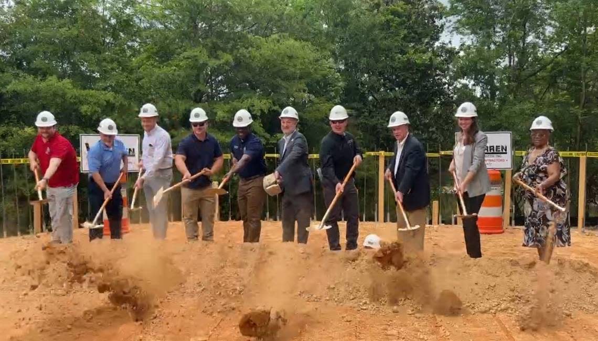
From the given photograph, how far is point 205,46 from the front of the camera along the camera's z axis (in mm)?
14195

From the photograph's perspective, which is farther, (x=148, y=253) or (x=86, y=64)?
(x=86, y=64)

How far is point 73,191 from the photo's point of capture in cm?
693

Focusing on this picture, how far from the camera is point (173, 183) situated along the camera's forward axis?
1179 cm

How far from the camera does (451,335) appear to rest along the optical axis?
3.99 metres

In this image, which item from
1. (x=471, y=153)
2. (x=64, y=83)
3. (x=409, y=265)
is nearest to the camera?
(x=409, y=265)

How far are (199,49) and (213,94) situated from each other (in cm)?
151

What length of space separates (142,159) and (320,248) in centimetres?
280

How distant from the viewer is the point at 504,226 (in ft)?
34.3

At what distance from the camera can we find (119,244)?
18.8 ft

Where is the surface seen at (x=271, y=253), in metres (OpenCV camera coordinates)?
(-0.28, 0.83, 5.38)

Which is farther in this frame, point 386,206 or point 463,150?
point 386,206

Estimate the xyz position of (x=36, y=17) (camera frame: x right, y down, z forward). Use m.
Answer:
(-6.82, -3.98, 14.02)

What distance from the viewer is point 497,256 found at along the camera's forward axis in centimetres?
779

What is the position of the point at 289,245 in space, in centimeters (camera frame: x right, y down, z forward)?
(-9, 77, 555)

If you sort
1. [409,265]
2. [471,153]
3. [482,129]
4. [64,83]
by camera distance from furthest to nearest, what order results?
[482,129] → [64,83] → [471,153] → [409,265]

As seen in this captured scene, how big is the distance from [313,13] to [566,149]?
28.6ft

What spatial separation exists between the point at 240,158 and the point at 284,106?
835 centimetres

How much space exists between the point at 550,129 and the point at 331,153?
2399 mm

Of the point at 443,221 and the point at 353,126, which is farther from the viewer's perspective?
the point at 353,126

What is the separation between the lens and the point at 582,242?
9109mm

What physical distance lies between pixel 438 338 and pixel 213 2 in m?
11.9

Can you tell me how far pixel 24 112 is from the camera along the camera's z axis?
13.9 meters
